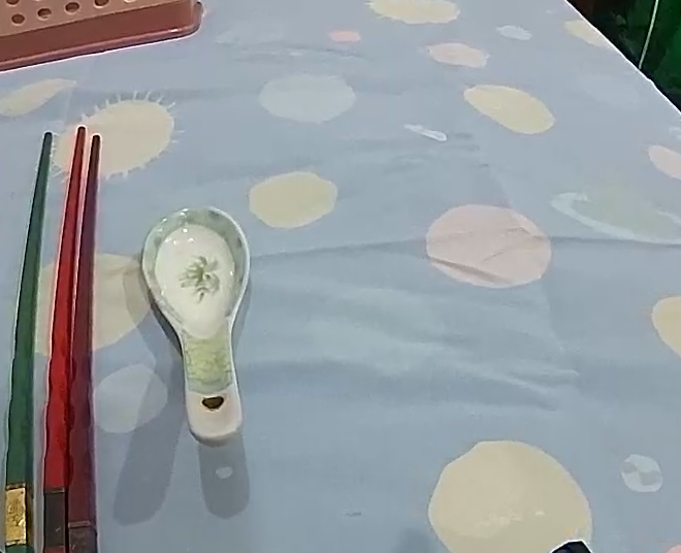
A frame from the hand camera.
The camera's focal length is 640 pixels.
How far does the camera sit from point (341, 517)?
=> 16 centimetres
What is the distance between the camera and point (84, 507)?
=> 16 centimetres
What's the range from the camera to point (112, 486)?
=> 17 centimetres
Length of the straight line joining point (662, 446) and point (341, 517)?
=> 11 centimetres
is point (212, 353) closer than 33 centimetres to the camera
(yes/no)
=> Yes
